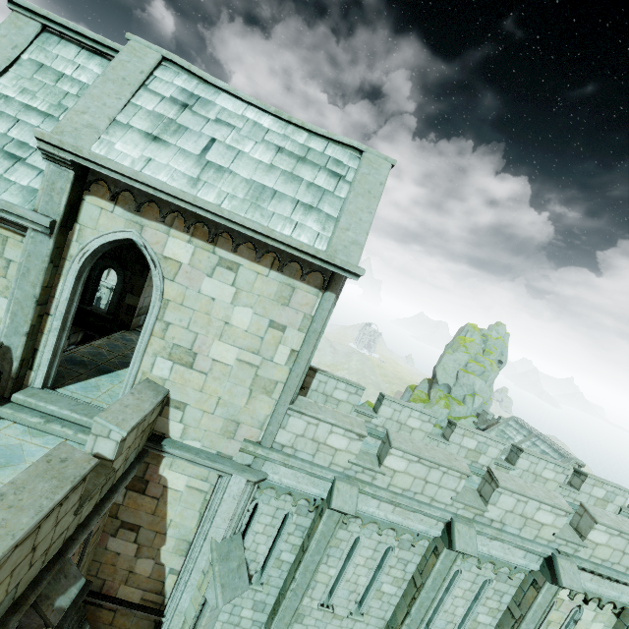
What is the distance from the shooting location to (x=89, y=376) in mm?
8883

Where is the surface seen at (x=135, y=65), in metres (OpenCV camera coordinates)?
(-3.93, -5.46, 6.89)

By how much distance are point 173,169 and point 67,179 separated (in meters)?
2.18

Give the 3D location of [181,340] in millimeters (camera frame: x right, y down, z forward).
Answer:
(-3159, 618, 7461)

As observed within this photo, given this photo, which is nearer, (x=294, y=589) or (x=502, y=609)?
(x=294, y=589)

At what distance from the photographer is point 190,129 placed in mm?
6852

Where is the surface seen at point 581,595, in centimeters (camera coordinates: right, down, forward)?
(808, 850, 952)

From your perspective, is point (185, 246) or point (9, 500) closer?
point (9, 500)

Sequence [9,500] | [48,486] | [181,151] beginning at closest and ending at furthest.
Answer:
[9,500], [48,486], [181,151]

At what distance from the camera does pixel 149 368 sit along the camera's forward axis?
7531mm

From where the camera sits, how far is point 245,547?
8664mm

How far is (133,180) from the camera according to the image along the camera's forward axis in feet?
20.5

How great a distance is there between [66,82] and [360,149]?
290 inches

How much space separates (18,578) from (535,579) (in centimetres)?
1200

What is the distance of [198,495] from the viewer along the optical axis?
26.7 ft

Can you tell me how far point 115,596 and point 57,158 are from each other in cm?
1093

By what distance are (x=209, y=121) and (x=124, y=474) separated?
788 centimetres

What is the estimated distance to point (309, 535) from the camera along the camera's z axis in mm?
8453

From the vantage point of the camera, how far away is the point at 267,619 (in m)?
8.96

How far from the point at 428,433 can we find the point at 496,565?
4.05m

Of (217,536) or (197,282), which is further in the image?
(217,536)

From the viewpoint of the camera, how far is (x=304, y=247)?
6.55 m

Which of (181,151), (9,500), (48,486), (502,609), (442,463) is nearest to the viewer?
(9,500)
